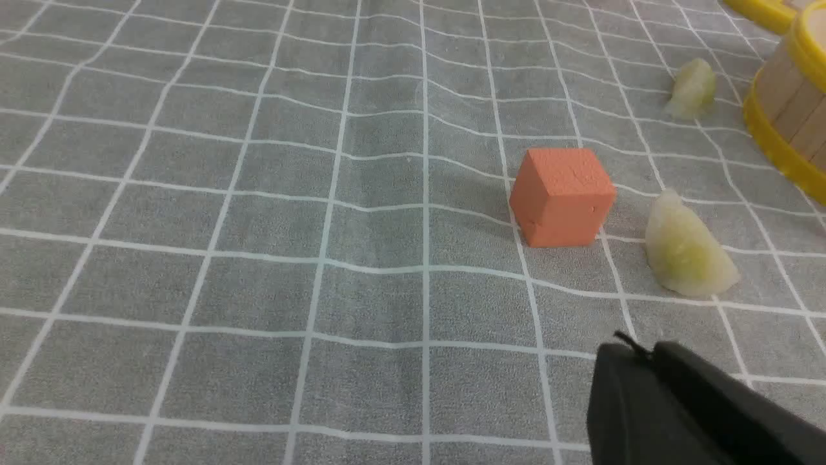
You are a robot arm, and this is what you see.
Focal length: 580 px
<question>will need to grip the orange cube, how wide is it</question>
<answer>5.2 centimetres.</answer>
<question>depth from camera for the orange cube</question>
<answer>26.8 centimetres.</answer>
